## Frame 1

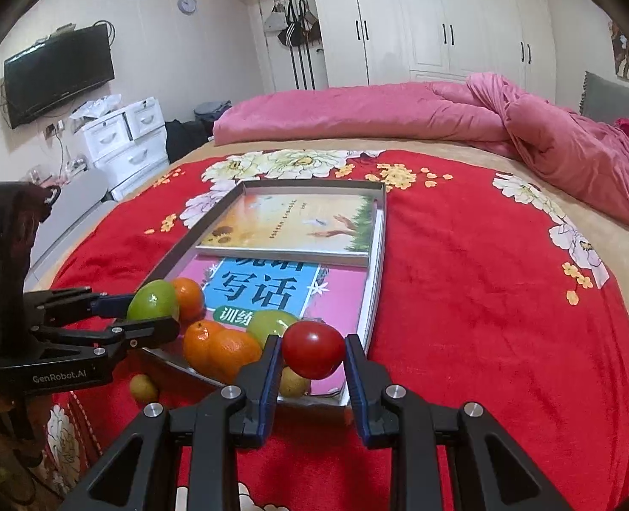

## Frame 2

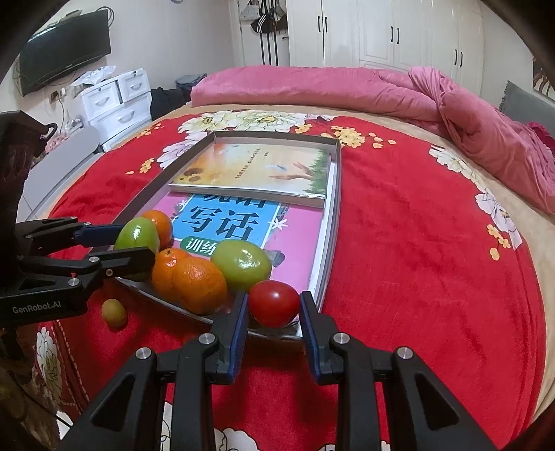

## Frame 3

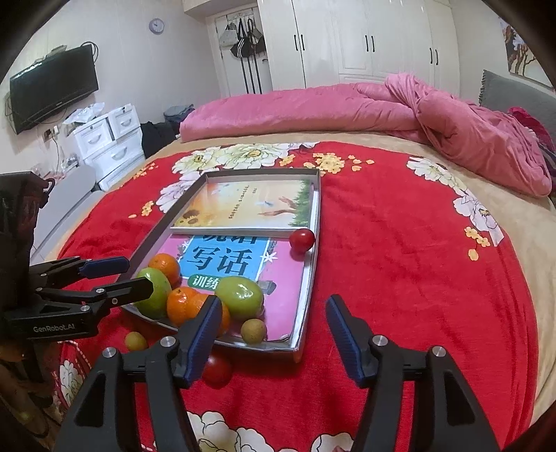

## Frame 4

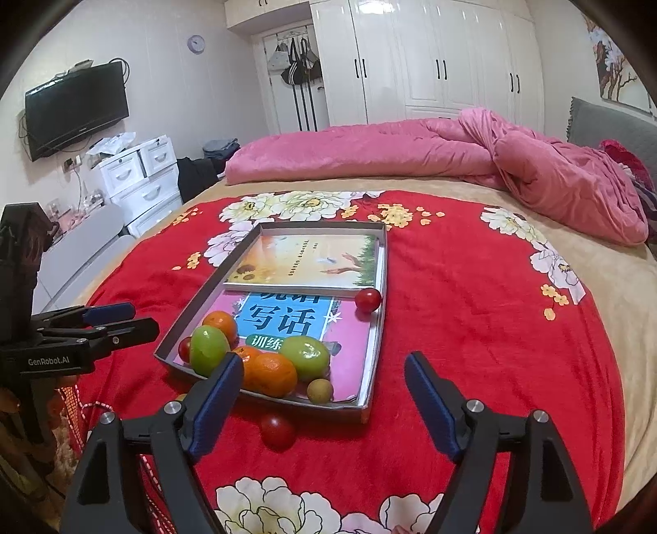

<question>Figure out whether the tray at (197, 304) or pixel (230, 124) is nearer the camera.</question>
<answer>tray at (197, 304)</answer>
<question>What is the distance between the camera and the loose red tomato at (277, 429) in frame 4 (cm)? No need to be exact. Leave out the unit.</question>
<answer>18</answer>
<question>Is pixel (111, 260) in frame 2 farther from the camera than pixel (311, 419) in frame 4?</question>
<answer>No</answer>
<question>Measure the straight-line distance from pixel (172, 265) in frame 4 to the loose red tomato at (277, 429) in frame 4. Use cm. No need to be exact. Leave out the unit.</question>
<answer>37</answer>
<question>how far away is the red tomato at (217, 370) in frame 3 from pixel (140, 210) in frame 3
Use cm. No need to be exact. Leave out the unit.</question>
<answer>36</answer>
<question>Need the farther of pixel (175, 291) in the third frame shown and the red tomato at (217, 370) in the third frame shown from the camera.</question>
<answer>pixel (175, 291) in the third frame shown</answer>
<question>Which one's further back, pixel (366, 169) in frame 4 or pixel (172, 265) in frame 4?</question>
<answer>pixel (366, 169) in frame 4</answer>
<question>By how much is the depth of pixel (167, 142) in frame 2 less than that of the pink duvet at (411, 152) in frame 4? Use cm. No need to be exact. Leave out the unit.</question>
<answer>25</answer>
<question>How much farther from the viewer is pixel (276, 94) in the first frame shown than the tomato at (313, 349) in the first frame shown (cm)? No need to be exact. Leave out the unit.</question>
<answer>73</answer>
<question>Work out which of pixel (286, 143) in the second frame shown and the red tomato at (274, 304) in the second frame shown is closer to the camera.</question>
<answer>red tomato at (274, 304) in the second frame shown</answer>
